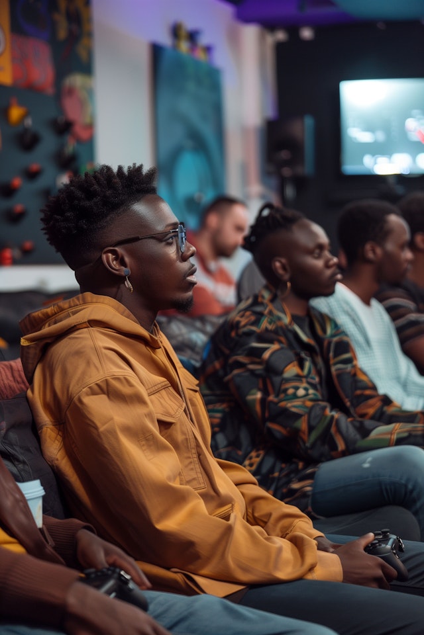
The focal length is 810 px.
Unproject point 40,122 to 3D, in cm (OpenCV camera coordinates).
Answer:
(-99, -113, 470)

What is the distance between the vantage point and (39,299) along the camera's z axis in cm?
345

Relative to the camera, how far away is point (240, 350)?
2406 mm

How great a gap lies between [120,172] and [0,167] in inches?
113

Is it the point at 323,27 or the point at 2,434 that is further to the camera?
the point at 323,27

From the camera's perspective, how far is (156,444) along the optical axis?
1480 mm

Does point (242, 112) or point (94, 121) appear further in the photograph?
point (242, 112)

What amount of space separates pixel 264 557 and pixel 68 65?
4.11 meters

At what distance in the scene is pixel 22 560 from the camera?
1181mm

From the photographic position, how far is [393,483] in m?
2.16

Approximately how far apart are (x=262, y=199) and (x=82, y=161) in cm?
313

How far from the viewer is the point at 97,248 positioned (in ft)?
5.61

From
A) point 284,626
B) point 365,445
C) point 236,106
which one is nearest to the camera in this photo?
point 284,626

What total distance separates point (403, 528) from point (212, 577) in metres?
0.81

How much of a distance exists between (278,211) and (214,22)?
4.76 meters

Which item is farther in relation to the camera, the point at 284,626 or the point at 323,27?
the point at 323,27

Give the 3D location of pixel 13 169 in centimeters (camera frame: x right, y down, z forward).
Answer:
(-110, -83, 452)

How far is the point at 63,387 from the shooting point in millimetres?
1491

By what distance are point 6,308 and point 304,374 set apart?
1417 millimetres

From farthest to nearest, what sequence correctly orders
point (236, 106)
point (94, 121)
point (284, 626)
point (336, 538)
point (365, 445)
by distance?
1. point (236, 106)
2. point (94, 121)
3. point (365, 445)
4. point (336, 538)
5. point (284, 626)

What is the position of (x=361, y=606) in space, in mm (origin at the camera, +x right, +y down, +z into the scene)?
(262, 507, 1424)

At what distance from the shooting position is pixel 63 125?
4.81 m

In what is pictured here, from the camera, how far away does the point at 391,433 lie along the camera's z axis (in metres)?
2.37
